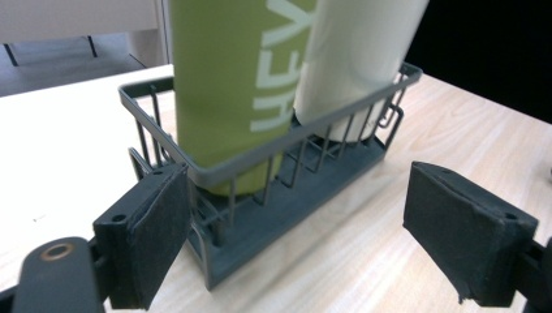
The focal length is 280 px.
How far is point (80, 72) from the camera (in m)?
1.74
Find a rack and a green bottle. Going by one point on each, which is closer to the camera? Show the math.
Rack: pixel (240, 222), depth: about 20.1 cm
Green bottle: pixel (240, 38), depth: about 11.7 cm
Depths: 11.7 < 20.1
Closer to the camera: green bottle
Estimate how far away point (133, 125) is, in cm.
30.8
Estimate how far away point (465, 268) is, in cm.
7.0
